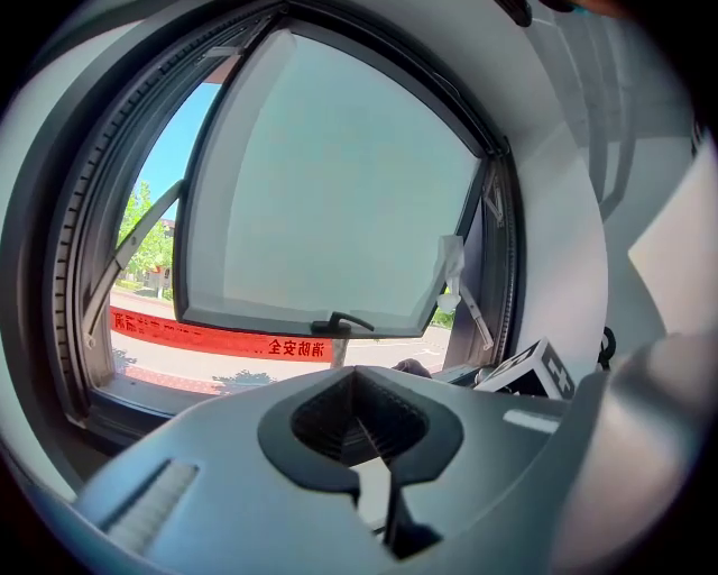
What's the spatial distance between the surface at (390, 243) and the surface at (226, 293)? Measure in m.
The distance is about 0.449m.
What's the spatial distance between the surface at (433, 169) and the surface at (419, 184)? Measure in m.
The distance is about 0.088m.
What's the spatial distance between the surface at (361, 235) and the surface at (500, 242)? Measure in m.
The distance is about 0.447m.
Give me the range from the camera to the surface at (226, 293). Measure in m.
About 0.338m.
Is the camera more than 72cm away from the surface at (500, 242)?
No.
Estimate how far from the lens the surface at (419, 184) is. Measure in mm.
The surface at (419, 184) sits about 444mm away.
